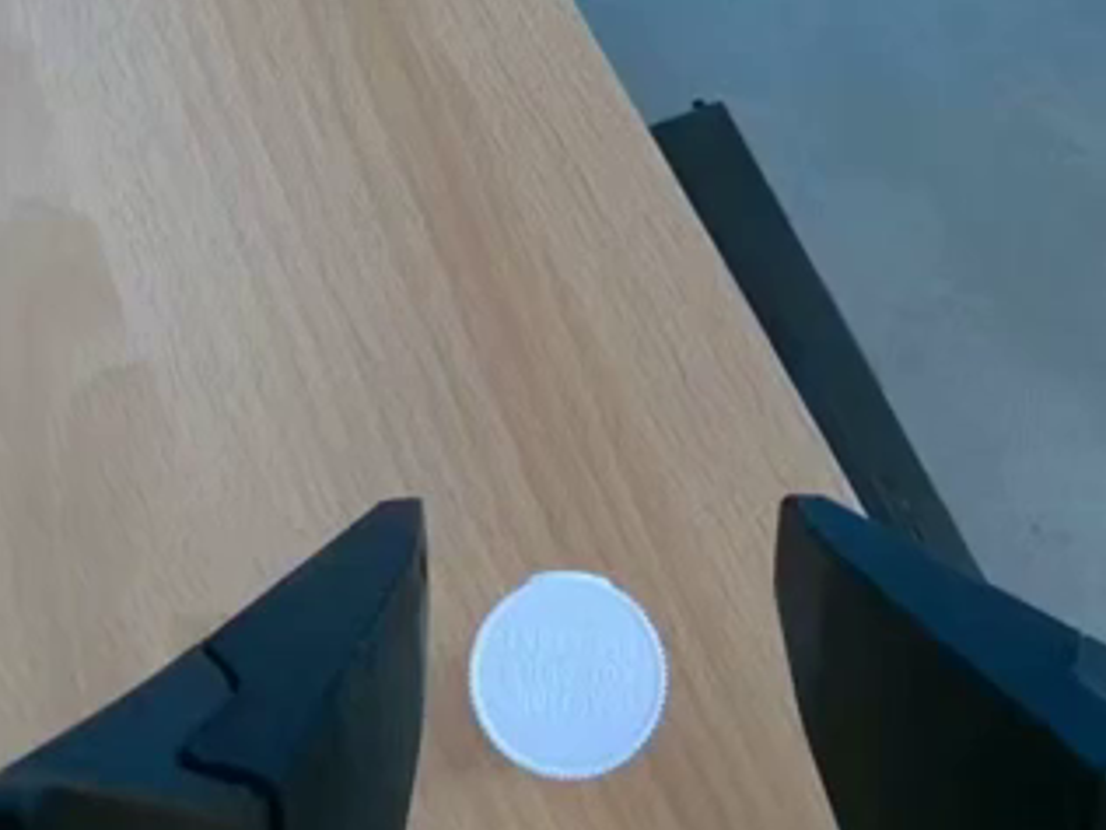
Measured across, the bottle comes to 1.0 inches.
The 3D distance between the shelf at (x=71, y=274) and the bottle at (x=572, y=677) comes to 5.5 inches.
